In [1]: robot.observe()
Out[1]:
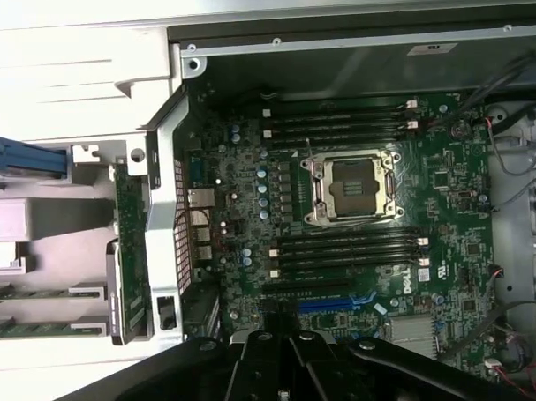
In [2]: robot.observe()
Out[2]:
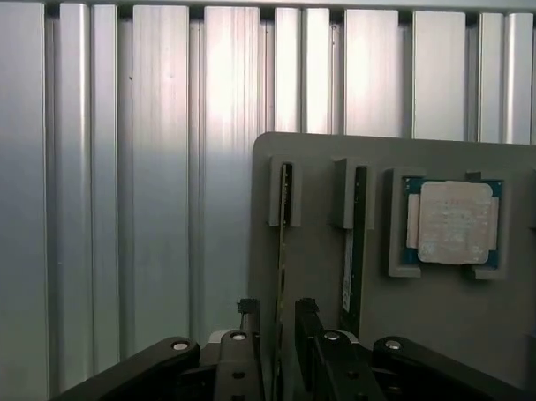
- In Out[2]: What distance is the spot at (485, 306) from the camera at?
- Roughly 19.7 centimeters from the viewpoint.
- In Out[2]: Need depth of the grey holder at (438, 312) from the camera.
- Looks like 19.5 centimeters.
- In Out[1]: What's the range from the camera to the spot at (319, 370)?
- The camera is 8.6 centimeters from the spot at (319, 370).
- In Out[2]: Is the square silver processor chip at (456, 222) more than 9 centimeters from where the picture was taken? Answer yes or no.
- yes
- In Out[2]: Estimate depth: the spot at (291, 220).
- Depth: 17.0 centimeters.
